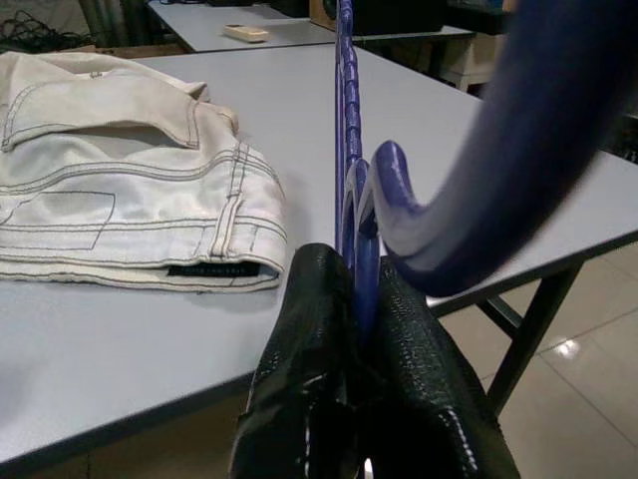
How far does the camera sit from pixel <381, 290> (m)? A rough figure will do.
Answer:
Estimated at 0.07 meters.
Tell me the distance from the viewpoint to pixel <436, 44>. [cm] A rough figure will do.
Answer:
Its depth is about 101 centimeters.
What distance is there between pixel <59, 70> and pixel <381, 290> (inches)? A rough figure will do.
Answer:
I'd say 18 inches.
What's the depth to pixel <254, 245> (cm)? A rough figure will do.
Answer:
It's 25 centimeters away.
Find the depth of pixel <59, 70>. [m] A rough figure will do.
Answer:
About 0.40 meters.
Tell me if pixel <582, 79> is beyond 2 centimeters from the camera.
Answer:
yep
